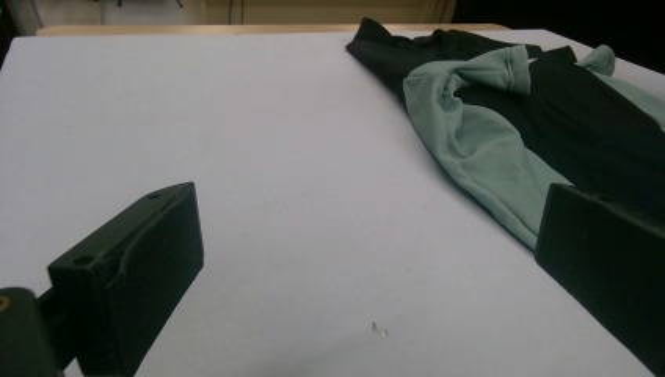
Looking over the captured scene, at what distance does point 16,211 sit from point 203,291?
10.3 cm

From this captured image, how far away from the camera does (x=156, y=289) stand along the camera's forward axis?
0.232 feet

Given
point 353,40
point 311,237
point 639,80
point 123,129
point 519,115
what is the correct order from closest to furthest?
point 311,237 < point 123,129 < point 519,115 < point 353,40 < point 639,80

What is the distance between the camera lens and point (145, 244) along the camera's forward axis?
0.219 feet

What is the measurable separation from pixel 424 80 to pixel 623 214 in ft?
0.73

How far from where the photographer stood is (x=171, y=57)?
318mm

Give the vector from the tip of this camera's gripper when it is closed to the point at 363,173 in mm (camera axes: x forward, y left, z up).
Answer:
(110, -10, 12)

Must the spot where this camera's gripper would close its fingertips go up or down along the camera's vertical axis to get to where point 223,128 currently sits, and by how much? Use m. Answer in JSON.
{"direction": "up", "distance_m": 0.044}

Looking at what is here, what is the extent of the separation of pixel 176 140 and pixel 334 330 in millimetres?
159

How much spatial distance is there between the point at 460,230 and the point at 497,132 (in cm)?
8.7

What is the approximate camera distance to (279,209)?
186 millimetres

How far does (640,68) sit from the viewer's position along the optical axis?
0.53m

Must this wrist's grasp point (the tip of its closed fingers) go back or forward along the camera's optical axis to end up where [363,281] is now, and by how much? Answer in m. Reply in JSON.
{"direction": "forward", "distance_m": 0.047}

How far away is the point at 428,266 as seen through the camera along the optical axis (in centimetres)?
17.1

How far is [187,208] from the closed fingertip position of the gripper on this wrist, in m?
0.05

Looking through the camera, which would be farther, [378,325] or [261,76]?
[261,76]

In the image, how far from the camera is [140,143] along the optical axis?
0.21 m

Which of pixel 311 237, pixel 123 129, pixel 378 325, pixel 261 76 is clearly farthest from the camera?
pixel 261 76

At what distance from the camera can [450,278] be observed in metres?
0.17

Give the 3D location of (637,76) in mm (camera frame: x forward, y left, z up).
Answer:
(497, -448, 165)

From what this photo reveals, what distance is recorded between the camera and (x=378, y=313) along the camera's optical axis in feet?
0.48

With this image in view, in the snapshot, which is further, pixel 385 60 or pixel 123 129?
pixel 385 60

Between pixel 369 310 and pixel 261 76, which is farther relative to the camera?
pixel 261 76

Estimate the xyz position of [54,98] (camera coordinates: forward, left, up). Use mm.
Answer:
(239, 197, 64)

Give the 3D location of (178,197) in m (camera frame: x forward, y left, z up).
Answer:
(0.080, 0.037, -0.002)

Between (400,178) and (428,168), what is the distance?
26 mm

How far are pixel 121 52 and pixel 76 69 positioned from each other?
0.05 meters
